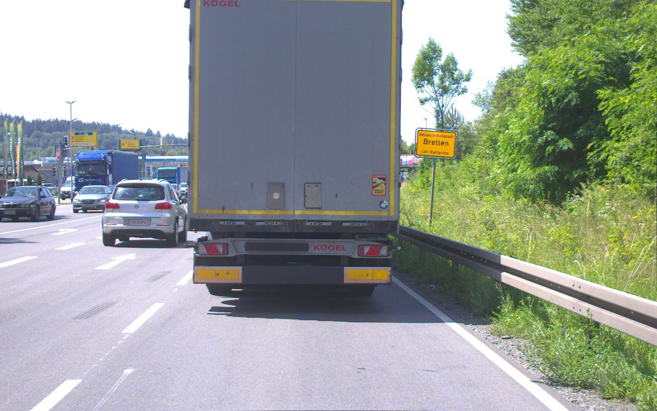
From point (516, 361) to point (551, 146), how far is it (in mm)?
18914

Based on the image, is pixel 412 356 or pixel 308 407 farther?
pixel 412 356

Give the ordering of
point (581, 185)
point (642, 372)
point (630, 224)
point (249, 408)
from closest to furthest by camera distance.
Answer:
point (249, 408), point (642, 372), point (630, 224), point (581, 185)

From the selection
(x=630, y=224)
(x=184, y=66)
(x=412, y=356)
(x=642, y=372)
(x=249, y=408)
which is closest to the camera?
(x=249, y=408)

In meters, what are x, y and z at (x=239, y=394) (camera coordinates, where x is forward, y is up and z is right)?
(8.69, -1.42, -0.65)

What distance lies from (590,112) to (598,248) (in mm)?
8886

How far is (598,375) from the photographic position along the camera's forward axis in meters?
9.06

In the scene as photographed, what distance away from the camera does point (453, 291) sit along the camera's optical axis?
57.4ft

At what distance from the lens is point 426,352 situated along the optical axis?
1108 centimetres

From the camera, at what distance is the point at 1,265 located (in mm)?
21417

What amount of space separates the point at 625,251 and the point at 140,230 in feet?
44.4

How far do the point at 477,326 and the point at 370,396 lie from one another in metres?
4.91

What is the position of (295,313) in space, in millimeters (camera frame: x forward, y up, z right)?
(14216, -1350, -380)

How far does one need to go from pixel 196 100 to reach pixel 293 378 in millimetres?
5182

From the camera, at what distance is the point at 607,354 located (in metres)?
9.28

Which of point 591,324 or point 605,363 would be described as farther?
point 591,324

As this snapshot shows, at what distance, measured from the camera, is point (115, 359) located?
10453 millimetres

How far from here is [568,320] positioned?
34.8 ft

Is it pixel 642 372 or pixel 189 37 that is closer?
pixel 642 372

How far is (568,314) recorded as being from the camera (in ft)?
38.6

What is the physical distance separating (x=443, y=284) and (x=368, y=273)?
4879 millimetres

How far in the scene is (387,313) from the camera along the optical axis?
564 inches

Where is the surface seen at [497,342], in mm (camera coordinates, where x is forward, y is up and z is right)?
(12083, -1445, 1767)
